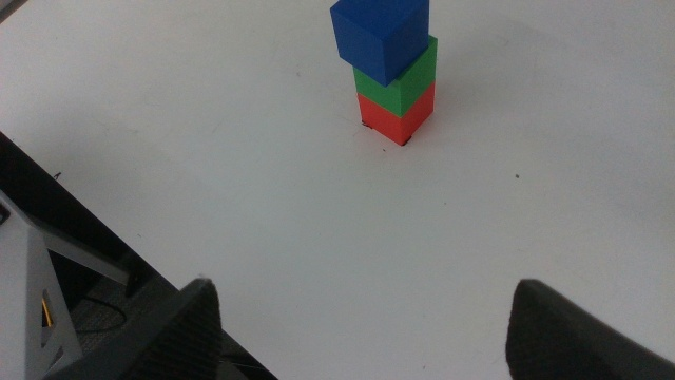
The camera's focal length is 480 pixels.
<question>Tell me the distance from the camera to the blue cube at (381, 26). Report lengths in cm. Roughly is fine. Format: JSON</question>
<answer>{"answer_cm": 33}</answer>
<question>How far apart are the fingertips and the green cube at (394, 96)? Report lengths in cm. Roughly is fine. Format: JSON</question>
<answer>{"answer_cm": 30}</answer>
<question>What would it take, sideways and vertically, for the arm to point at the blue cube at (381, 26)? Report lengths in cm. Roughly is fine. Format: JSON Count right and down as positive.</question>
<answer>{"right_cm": 2, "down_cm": -6}</answer>
